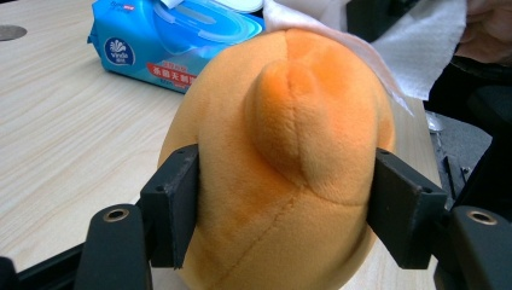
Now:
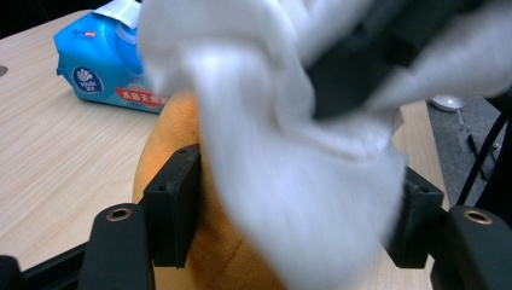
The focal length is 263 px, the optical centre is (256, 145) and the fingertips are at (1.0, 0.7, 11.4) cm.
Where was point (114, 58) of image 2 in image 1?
[151, 33]
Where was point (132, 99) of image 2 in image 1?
[161, 76]
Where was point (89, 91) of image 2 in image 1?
[119, 62]
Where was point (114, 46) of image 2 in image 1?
[152, 22]
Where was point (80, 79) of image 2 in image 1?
[112, 49]
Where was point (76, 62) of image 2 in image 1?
[111, 32]
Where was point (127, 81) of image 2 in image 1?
[161, 57]
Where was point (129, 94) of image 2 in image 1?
[160, 71]
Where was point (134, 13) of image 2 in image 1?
out of view
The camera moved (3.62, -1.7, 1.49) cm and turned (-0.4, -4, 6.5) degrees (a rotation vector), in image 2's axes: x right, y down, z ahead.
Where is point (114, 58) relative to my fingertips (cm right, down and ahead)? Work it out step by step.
In image 1: (151, 33)
Lens distortion: small
Corrected for the turn = (151, 33) rotated by (0.4, 4, -6.5) degrees = (160, 45)
Shift in x = 160 - 114 = 46 px
Pixels from centre = 160 - 256 = -96 px
Depth = (focal length * move right - pixels from centre * move ahead) / shift = (263 * 3.62 - (-96) * 1.49) / 46 = (952.06 - (-143.04)) / 46 = 1095.1 / 46 = 23.8 cm
Right of the camera = (x - centre x) * depth / focal length = (114 - 256) * 23.8 / 263 = -12.9 cm
Down from the camera = (y - centre y) * depth / focal length = (58 - 145) * 23.8 / 263 = -7.9 cm
Offset = (right, down, depth) - fingertips = (-12.9, -7.9, 23.8) - (1.0, 0.7, 11.4) = (-13.9, -8.6, 12.4) cm
Would the fingertips close on that exact spot? no
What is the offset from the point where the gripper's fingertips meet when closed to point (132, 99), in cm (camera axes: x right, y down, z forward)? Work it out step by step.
In image 1: (161, 76)
Lens distortion: small
Corrected for the turn = (161, 76) rotated by (0.4, 4, -6.5) degrees = (174, 86)
Shift in x = 174 - 132 = 42 px
Pixels from centre = 174 - 256 = -82 px
Depth = (focal length * move right - pixels from centre * move ahead) / shift = (263 * 3.62 - (-82) * 1.49) / 42 = (952.06 - (-122.18)) / 42 = 1074.24 / 42 = 25.6 cm
Right of the camera = (x - centre x) * depth / focal length = (132 - 256) * 25.6 / 263 = -12.1 cm
Down from the camera = (y - centre y) * depth / focal length = (99 - 145) * 25.6 / 263 = -4.5 cm
Offset = (right, down, depth) - fingertips = (-12.1, -4.5, 25.6) - (1.0, 0.7, 11.4) = (-13.1, -5.2, 14.2) cm
Would the fingertips close on that exact spot? no
